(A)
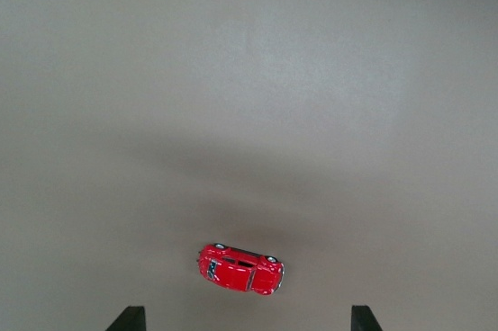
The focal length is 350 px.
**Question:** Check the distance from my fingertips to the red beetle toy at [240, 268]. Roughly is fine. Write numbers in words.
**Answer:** Twenty-one centimetres

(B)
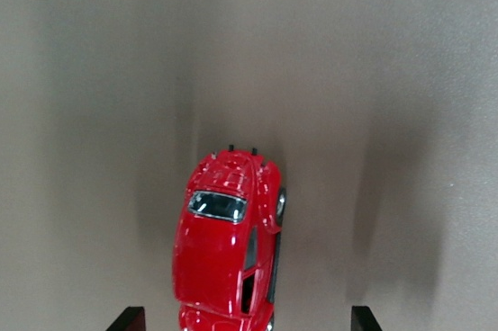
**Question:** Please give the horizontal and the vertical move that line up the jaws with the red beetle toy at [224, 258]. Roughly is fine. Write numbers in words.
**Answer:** Left: one centimetre, up: three centimetres

